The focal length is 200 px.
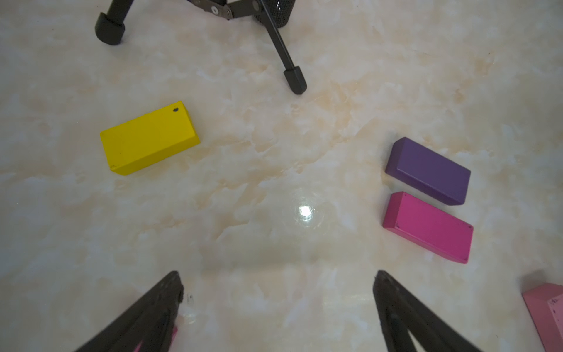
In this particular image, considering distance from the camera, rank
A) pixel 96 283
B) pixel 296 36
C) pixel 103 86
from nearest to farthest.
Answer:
pixel 96 283, pixel 103 86, pixel 296 36

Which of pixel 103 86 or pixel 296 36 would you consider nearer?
pixel 103 86

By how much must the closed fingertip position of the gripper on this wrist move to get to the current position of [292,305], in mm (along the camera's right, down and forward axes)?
(10, 39, 45)

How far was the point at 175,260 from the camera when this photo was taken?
0.14 meters

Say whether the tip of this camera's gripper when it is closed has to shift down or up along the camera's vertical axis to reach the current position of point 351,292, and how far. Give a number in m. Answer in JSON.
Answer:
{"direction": "down", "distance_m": 0.033}

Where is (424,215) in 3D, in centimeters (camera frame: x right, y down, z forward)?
(10.9, 3.1, 14.7)

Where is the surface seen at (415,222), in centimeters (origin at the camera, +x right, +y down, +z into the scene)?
(10.0, 3.5, 14.5)

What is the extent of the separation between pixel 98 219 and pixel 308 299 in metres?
0.16

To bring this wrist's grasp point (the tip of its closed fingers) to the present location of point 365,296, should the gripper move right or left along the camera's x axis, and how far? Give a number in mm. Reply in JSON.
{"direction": "right", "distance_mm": 64}

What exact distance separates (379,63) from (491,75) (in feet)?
0.40

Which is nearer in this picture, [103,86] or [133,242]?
[133,242]

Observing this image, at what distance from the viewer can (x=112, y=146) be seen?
13.7 centimetres

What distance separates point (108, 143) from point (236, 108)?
94mm

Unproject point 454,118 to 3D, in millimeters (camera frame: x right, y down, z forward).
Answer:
(168, -48, 188)

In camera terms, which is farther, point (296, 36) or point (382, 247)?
point (296, 36)

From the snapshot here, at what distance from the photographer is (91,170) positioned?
14.7cm

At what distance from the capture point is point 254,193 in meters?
0.15

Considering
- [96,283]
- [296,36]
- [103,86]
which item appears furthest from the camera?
[296,36]

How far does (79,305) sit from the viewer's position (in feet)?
0.42

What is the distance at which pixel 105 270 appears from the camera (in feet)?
0.44

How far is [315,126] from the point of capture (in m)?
0.17

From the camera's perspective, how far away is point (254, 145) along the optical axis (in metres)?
0.16

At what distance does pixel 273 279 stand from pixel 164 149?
4.62 inches

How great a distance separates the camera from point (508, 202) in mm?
174

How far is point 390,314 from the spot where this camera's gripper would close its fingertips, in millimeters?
49

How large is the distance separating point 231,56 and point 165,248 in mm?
158

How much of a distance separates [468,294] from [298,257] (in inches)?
5.33
